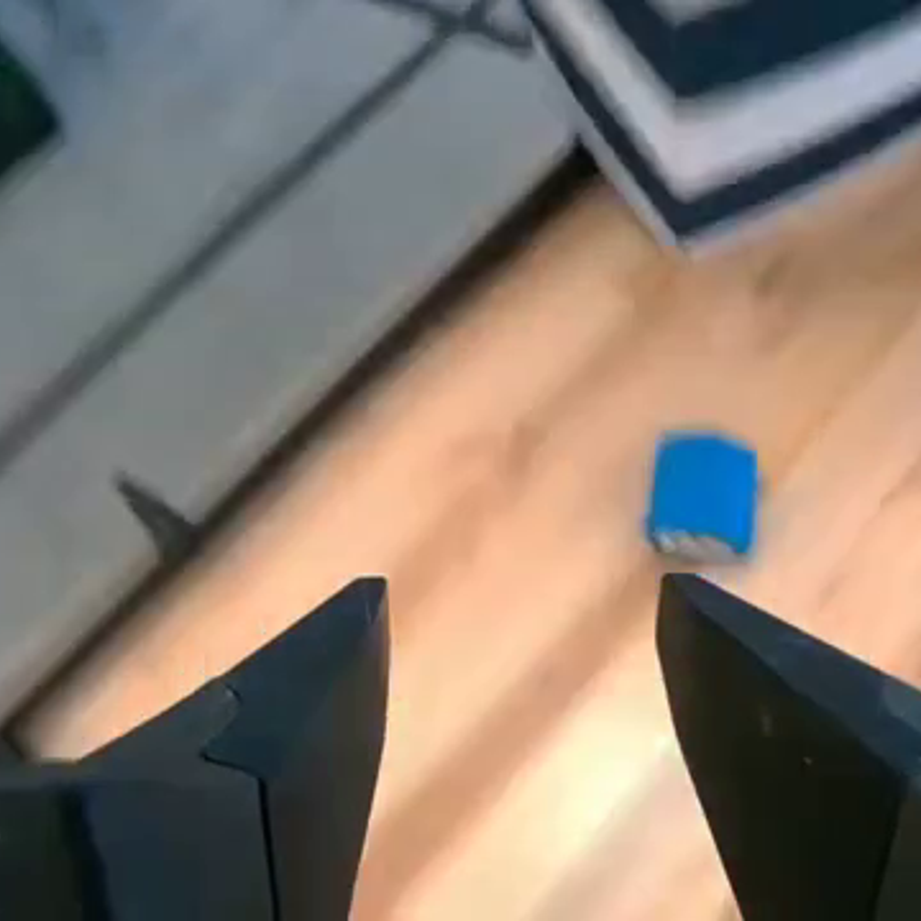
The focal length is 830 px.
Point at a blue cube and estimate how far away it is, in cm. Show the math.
Position in the image: (704, 495)
Endpoints: (648, 497), (758, 497)
Size in the image = 758 − 648 = 110 px
Physical size ≈ 5.2 cm
Depth = focal length × physical size / size in the image = 830 × 5.2 / 110 = 39.2 cm
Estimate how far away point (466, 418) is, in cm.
50.0
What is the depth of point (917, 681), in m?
0.359
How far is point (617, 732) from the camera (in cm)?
38.7
